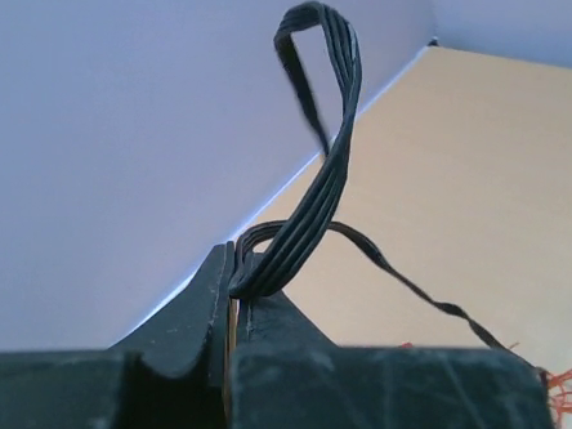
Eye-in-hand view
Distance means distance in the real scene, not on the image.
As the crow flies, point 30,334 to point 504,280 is 55.3 cm.
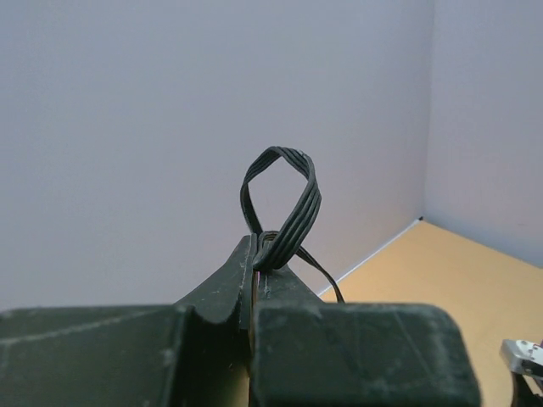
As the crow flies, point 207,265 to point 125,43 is 38.8 cm.
